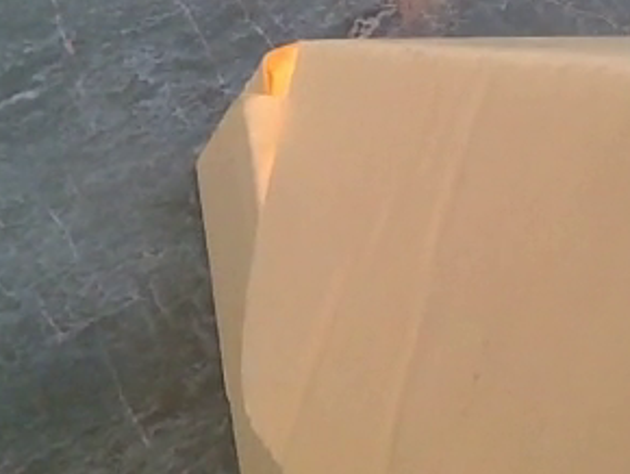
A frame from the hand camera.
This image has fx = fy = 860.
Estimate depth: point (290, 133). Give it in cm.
Around 9.9 centimeters
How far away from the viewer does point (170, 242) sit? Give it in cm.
Around 13.5 centimeters
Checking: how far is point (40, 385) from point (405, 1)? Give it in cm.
Around 8.9 centimeters
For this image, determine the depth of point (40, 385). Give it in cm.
Around 12.6 centimeters
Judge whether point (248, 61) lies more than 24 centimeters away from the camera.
No
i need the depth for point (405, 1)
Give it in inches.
Around 6.1 inches
